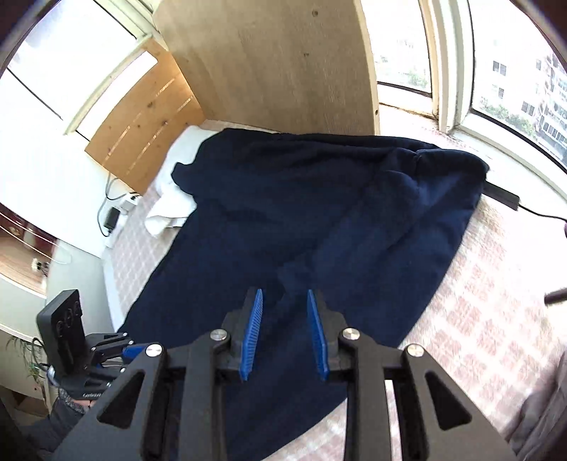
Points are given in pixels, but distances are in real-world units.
distance between the spot at pixel <402, 399> and the spot at pixel <345, 351>: 3.2 centimeters
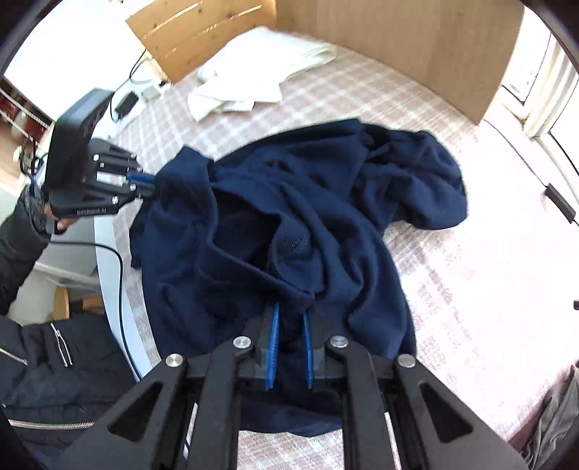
distance between the spot at pixel <436, 342> and the spot at pixel <439, 310>: 3.7 centimeters
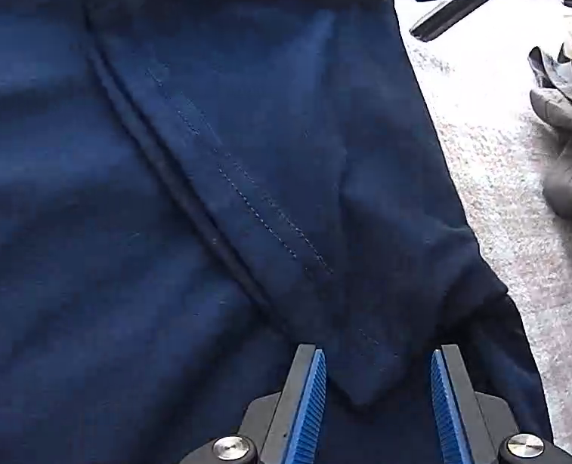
distance between the spot at pixel <520, 459> and the spot at pixel <211, 57>: 16.1 centimeters
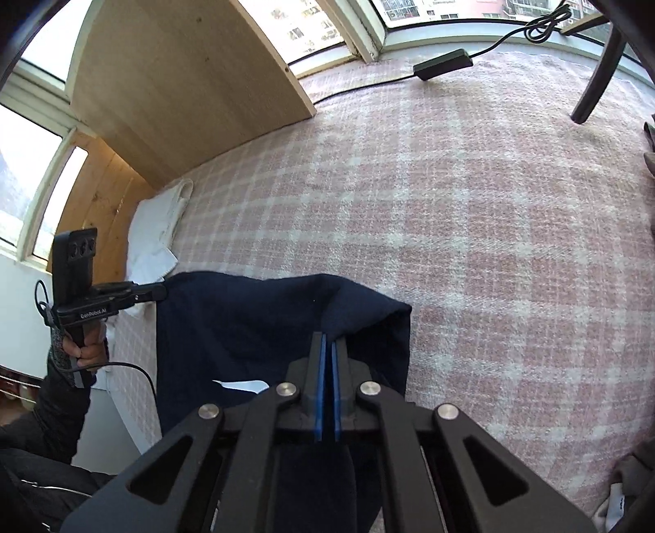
distance between the spot at pixel <286, 322> and the spot at pixel <394, 320>: 8.3 centimeters
